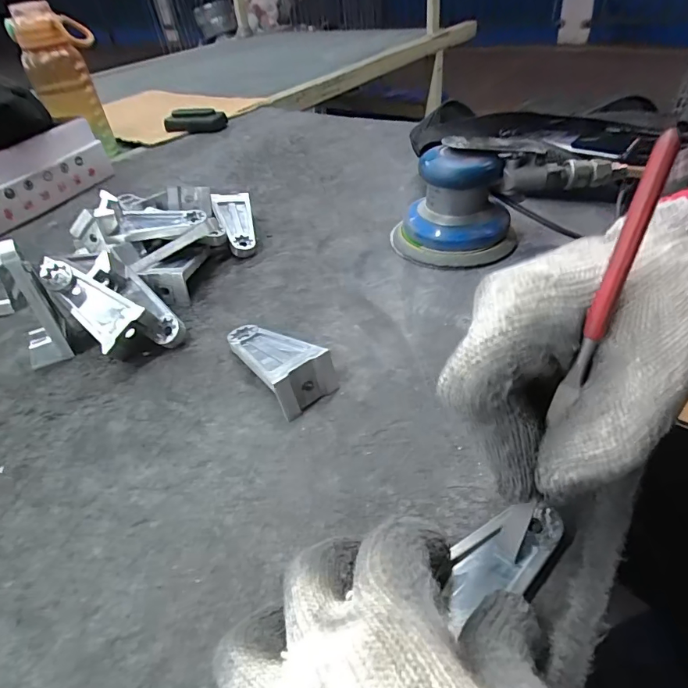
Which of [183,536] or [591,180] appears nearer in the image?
[183,536]

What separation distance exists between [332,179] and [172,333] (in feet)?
1.162

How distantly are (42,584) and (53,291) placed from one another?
22.3 cm

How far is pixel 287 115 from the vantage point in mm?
849

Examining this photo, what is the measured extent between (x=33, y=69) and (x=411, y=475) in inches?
34.10

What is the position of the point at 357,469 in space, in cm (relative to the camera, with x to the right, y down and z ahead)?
(0.8, 7.3, 26.3)

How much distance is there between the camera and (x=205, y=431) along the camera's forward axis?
295 mm

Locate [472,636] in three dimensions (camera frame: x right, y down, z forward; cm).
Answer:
(4.7, 10.6, 16.5)

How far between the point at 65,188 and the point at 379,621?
26.59 inches

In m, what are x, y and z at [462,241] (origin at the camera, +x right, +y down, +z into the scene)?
(0.106, -0.091, 0.406)

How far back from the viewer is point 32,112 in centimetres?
55.6

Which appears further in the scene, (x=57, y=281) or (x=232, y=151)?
(x=232, y=151)

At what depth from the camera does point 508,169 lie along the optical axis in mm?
396

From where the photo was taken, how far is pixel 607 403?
0.517 ft

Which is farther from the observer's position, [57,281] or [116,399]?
[57,281]

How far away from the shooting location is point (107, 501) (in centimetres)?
26.2

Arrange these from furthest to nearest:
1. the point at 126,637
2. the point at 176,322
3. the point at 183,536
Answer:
the point at 176,322 → the point at 183,536 → the point at 126,637

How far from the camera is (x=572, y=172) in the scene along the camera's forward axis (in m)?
0.390

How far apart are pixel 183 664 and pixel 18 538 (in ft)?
0.414

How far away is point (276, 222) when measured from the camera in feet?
1.704

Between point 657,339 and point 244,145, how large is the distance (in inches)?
28.55

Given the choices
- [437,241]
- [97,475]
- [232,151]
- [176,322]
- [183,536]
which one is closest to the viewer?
[183,536]

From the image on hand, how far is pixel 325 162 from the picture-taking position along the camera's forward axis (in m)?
0.651
